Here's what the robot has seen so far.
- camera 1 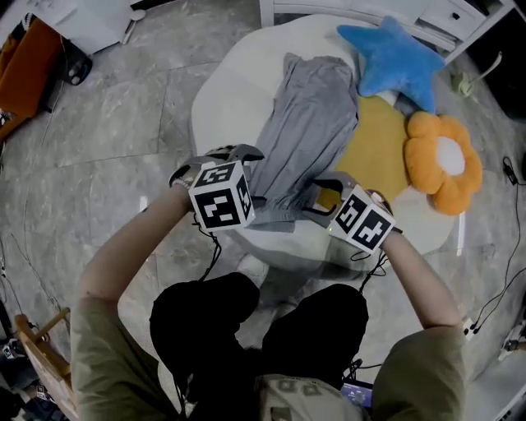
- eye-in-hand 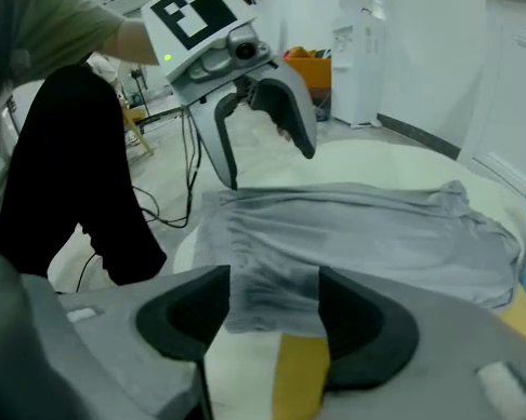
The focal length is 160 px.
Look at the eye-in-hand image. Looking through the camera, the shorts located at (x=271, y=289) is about 161 mm away.
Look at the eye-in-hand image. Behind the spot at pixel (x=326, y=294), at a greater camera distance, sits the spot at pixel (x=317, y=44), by 1100 mm.
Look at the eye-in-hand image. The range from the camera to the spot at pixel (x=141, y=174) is 978 mm.
